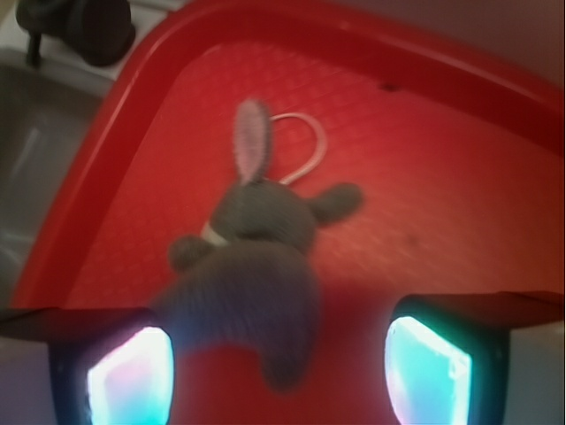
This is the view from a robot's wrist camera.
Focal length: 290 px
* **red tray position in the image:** [424, 53]
